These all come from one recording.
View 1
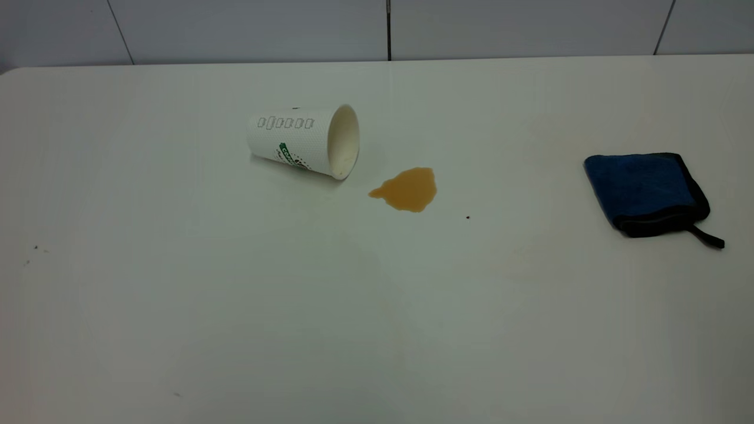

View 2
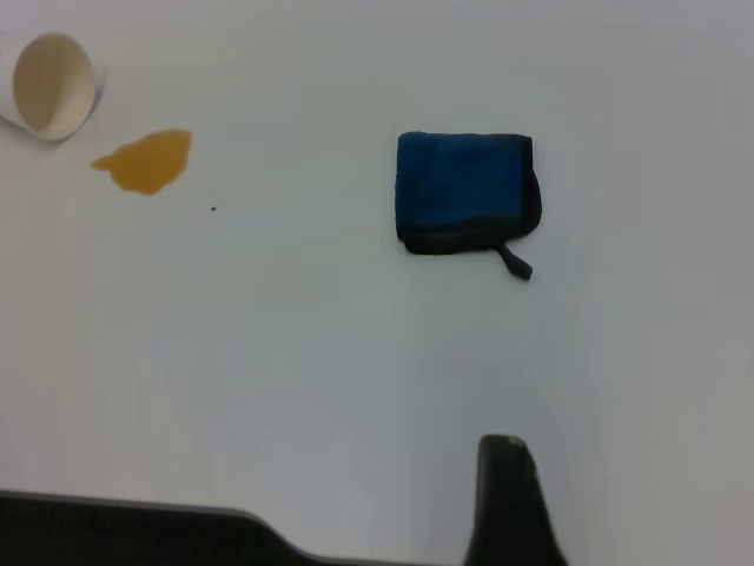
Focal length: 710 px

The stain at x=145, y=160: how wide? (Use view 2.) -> Around 7.2 centimeters.
